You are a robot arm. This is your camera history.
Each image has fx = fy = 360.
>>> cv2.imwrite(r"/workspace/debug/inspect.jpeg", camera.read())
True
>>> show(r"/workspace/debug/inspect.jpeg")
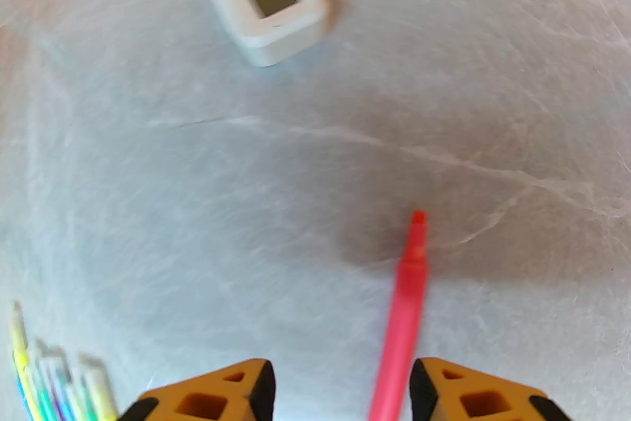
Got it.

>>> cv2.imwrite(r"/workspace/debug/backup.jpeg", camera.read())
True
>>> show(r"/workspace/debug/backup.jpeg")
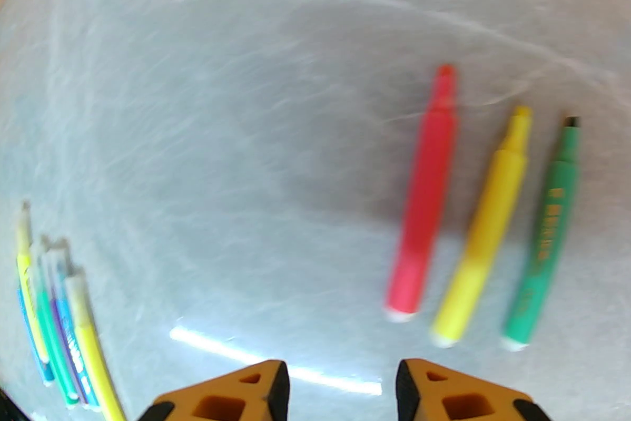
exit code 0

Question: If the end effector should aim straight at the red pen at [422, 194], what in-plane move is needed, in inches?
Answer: right: 1.5 in, then up: 0.5 in

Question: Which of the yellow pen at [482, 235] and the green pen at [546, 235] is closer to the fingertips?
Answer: the yellow pen

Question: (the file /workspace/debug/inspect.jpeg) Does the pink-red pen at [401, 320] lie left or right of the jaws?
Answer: right

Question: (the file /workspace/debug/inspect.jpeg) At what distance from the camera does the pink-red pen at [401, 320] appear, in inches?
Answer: 6.1 in

